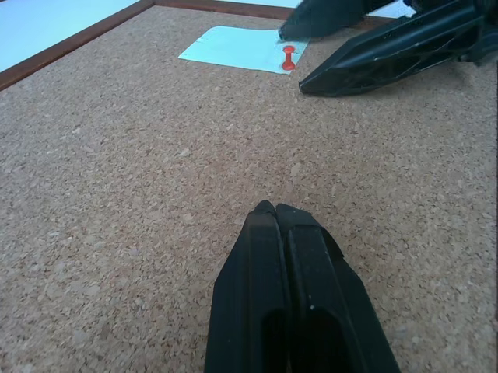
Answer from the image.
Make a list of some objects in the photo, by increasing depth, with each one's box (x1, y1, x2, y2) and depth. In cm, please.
1. cork board: [0, 7, 496, 372], 13.0 cm
2. red push pin: [282, 45, 296, 71], 17.9 cm
3. light blue paper note: [179, 26, 308, 74], 19.5 cm

